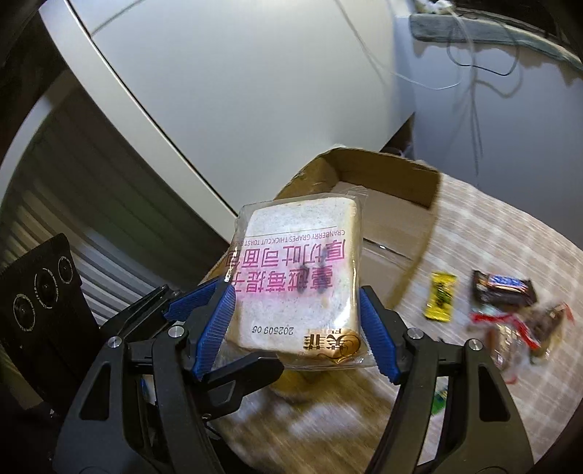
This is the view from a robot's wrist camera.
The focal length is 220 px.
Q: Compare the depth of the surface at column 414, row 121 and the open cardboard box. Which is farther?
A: surface at column 414, row 121
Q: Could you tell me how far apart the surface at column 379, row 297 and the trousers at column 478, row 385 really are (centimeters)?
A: no trousers visible
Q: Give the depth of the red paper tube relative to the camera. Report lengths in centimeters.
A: no red paper tube visible
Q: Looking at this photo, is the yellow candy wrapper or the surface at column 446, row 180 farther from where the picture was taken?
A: surface at column 446, row 180
